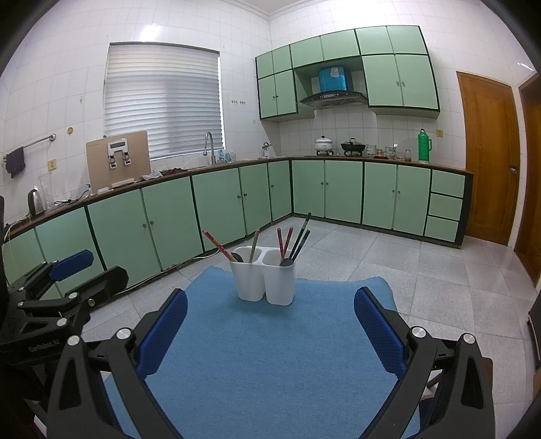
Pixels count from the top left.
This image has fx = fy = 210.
Prompt: does the point at (192, 170) exceed 100 cm in distance from the camera
Answer yes or no.
Response: yes

Prompt: does the point at (250, 130) exceed 330 cm in distance from the camera
Answer yes or no.
Response: no

Prompt: does the point at (297, 219) exceed 190 cm in distance from the camera
Answer yes or no.
Response: yes

Prompt: does the point at (253, 293) exceed 28 cm in distance from the camera
Answer yes or no.
Response: yes

